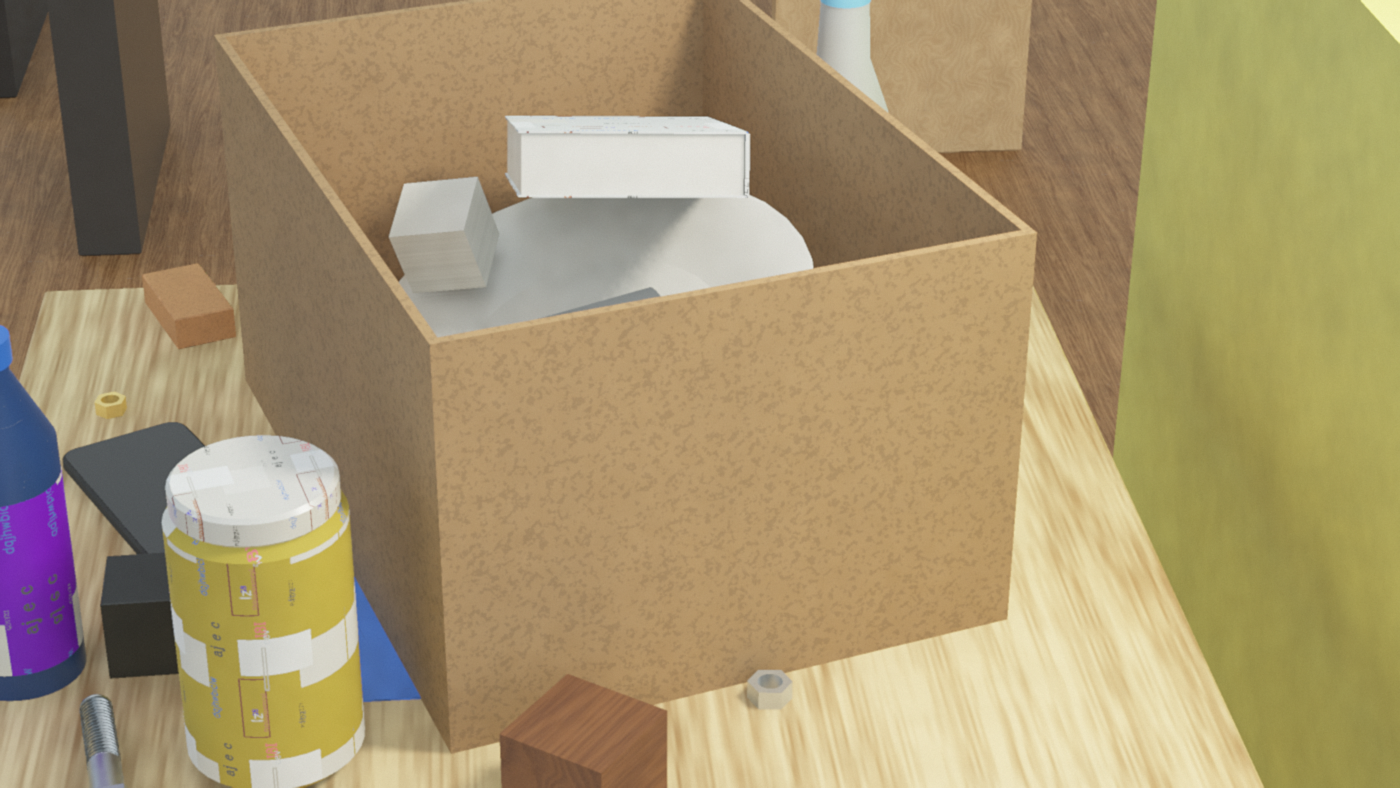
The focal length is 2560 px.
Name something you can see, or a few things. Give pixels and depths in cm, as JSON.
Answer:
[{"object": "bolt", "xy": [101, 743], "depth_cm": 119.2}, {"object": "nut", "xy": [110, 405], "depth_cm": 149.5}]

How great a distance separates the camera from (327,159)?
1.490 m

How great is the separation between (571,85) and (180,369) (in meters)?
0.293

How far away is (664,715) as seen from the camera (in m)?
1.157

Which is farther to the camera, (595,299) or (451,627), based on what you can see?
(595,299)

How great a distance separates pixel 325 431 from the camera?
4.431 feet

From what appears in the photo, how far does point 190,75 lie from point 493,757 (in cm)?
299.7

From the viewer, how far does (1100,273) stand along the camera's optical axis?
11.310 ft

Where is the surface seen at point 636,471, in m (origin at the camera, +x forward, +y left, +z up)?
(1.186, 0.029, -0.036)

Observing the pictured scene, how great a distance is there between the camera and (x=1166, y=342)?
163.9 cm

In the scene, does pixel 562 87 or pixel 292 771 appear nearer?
pixel 292 771

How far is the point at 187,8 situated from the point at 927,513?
10.741 feet

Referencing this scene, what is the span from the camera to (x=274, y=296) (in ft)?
4.629

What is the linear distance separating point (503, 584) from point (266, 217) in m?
0.312

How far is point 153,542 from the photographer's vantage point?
1.365m

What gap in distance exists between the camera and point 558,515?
3.870 feet

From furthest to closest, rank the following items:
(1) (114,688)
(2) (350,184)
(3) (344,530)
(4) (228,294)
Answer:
(4) (228,294) > (2) (350,184) > (1) (114,688) > (3) (344,530)

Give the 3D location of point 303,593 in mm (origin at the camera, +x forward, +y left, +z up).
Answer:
(1139, 176, -89)
